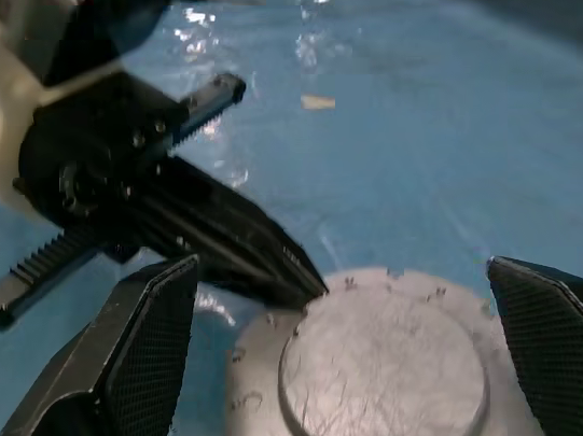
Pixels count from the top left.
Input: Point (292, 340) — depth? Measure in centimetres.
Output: 11 centimetres.
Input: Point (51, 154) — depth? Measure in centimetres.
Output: 13 centimetres.
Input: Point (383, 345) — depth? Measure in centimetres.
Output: 10 centimetres.
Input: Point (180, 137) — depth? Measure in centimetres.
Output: 14 centimetres.
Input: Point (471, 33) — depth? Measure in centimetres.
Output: 46 centimetres.
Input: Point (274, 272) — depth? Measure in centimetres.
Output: 13 centimetres.
